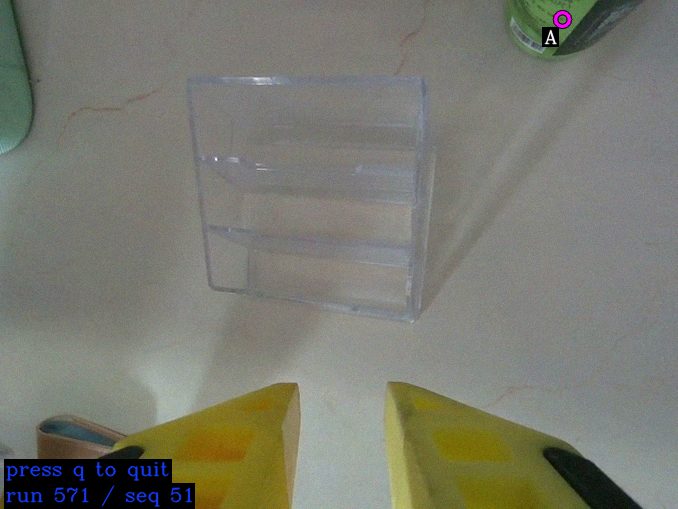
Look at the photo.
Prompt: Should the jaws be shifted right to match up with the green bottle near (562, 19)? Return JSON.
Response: {"estimate": true}

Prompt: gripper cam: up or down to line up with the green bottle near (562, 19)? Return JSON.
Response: {"estimate": "up"}

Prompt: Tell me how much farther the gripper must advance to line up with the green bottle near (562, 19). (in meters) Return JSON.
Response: {"estimate_m": 0.098}

